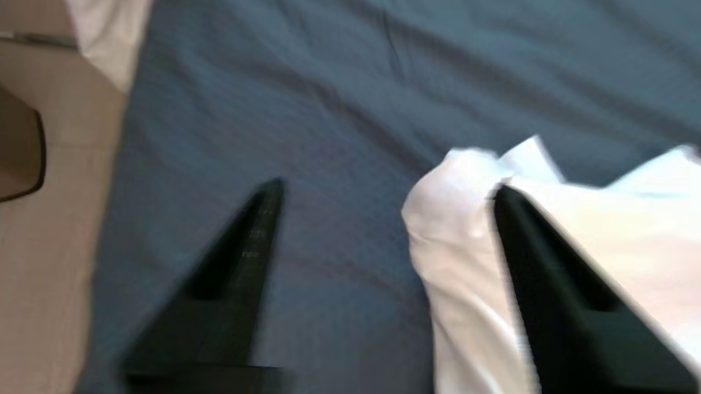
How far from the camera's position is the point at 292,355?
0.20 m

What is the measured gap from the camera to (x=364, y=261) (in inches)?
8.78

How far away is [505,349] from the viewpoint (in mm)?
189

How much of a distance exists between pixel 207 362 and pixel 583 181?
0.868 ft

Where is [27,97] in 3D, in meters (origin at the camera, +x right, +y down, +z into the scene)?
(-0.831, -0.256, 0.978)

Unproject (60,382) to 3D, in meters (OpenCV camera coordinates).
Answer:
(-0.615, 0.394, 0.789)

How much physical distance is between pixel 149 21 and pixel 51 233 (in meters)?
0.82

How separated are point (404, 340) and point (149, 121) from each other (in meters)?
0.22

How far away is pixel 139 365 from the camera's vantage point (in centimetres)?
6.3

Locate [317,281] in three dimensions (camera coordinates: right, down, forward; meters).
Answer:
(-0.019, 0.049, 0.216)

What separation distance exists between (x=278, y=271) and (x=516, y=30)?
244 mm

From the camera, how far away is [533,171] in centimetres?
23.7

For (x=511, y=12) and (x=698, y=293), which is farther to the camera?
(x=511, y=12)

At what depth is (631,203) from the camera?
0.758 feet

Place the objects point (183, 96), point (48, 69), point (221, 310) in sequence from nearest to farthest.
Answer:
1. point (221, 310)
2. point (183, 96)
3. point (48, 69)

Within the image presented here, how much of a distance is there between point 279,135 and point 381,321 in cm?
13.3

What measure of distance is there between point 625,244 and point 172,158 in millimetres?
284

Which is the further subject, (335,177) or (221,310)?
(335,177)

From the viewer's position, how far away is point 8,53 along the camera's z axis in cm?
100.8

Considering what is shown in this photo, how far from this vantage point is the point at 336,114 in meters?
0.25

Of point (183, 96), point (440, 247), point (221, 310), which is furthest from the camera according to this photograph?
point (183, 96)

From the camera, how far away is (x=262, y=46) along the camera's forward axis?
0.868 ft

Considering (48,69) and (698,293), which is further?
(48,69)
